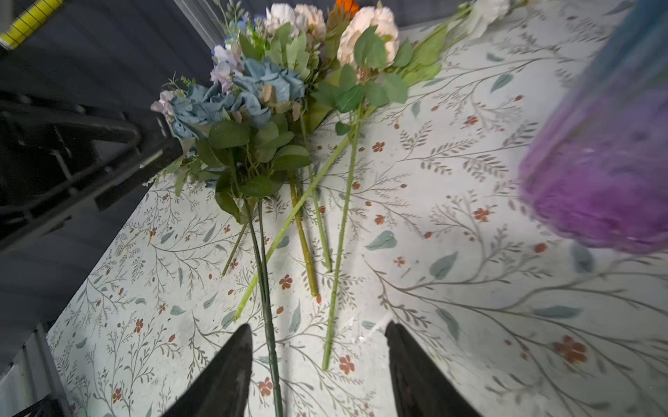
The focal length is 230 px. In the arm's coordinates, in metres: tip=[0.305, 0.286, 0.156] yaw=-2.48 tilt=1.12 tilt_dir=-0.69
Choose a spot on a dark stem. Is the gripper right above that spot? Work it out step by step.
Dark stem: at (269, 335)
Spot straight below the gripper: (387, 356)
Offset right in the image ≈ -0.107 m
Offset up in the image ≈ 0.019 m
Image right, in the arm's axes = (cos(yaw), sin(yaw)) = (cos(-2.48), sin(-2.48)) = (-0.789, -0.614)
Image up, in the arm's axes = (-sin(yaw), cos(yaw)) = (0.614, -0.789)
Move = offset right · image right + offset up · image up = -0.107 · (-0.789, -0.614) + 0.019 · (0.614, -0.789) = (0.096, 0.051) m
New position = tip + move = (0.305, 0.286) + (0.096, 0.051) = (0.401, 0.337) m
Distance to move = √(0.096² + 0.051²) = 0.109 m
Lined up (within 0.02 m)? 0.109 ≥ 0.02, so no
